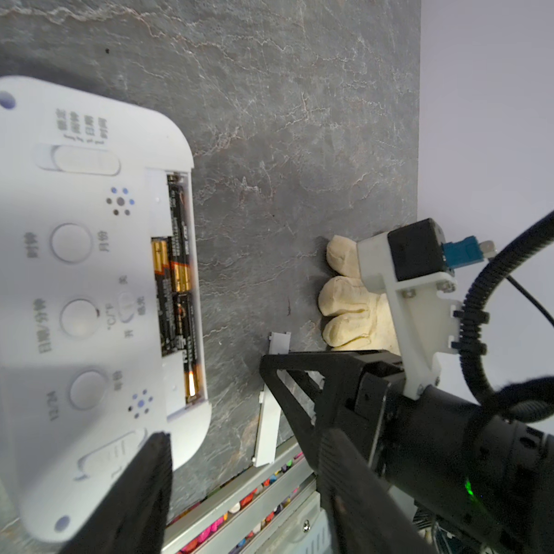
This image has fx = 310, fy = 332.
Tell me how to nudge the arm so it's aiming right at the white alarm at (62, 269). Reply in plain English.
Approximately 54 mm left and 46 mm up.

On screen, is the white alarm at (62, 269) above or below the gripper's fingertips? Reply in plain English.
The white alarm at (62, 269) appears above the gripper's fingertips in the picture.

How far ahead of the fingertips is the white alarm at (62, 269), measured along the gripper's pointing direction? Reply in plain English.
Approximately 23 mm.

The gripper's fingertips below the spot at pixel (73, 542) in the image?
No.

